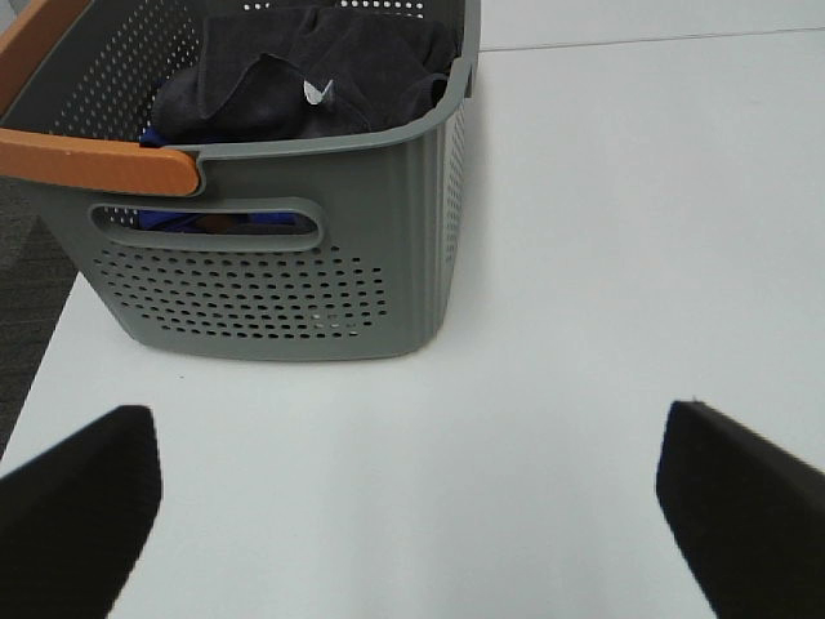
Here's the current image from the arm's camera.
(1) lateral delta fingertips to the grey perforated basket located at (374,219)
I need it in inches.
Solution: 0.6 inches left
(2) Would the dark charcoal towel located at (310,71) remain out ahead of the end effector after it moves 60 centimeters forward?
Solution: no
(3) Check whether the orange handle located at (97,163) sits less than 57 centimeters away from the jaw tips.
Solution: yes
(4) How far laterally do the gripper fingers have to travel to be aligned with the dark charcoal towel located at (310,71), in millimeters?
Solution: 70 millimeters left
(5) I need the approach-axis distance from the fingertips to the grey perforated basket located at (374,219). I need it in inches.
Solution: roughly 8.4 inches
